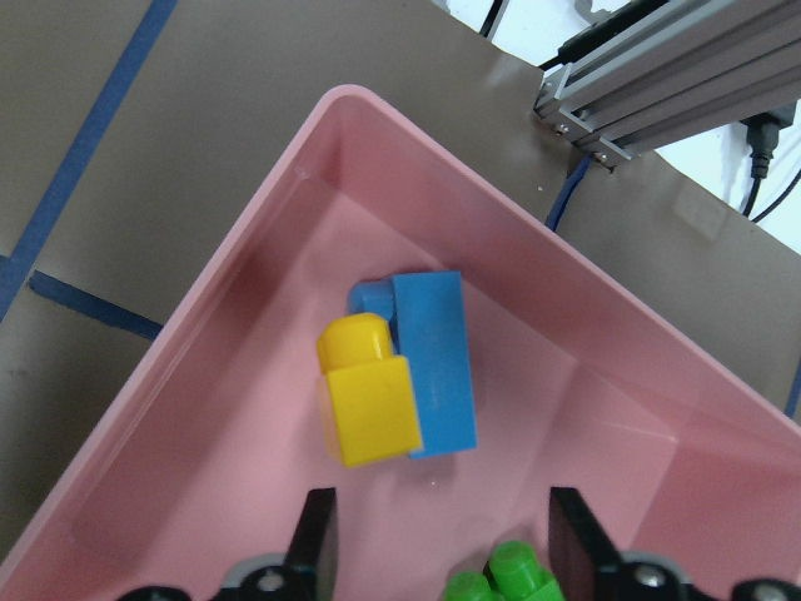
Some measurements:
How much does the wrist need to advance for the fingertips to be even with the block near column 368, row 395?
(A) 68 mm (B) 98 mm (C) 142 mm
(B)
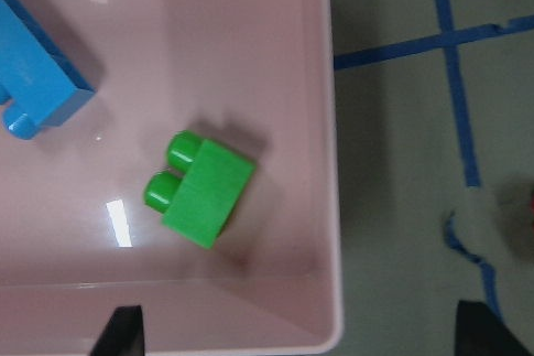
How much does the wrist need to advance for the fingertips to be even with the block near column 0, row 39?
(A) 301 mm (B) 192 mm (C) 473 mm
(B)
